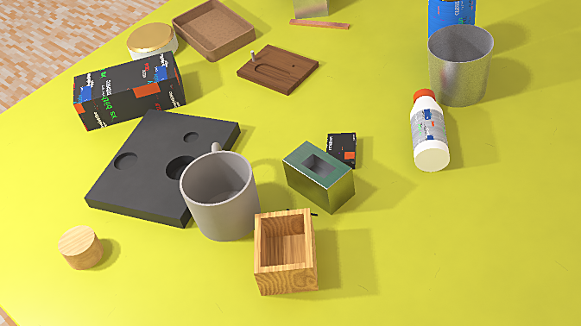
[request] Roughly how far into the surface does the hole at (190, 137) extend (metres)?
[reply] around 0.005m
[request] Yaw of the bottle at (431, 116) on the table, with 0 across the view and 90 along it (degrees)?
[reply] around 87°
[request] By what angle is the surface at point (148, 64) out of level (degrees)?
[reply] around 0°
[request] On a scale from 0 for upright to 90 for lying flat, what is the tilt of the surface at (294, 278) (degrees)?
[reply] around 0°
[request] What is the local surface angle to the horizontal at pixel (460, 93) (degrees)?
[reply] around 86°
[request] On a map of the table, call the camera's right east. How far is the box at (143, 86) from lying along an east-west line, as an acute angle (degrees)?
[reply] around 13°
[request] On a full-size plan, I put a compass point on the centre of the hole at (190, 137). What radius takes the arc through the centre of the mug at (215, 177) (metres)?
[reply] around 0.150m
